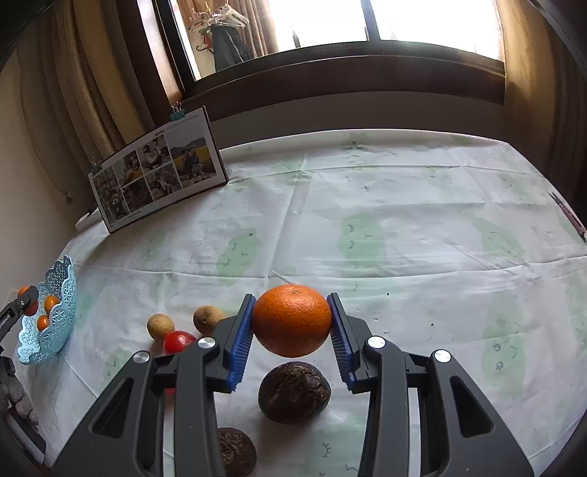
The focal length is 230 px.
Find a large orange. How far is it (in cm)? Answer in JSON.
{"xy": [290, 321], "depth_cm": 9.3}
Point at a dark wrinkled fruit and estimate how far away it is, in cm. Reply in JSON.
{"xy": [294, 391], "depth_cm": 10.3}
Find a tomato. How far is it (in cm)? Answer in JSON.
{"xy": [176, 342], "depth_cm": 14.0}
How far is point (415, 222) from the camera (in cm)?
20.2
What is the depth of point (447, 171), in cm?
25.1
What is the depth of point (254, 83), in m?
0.562
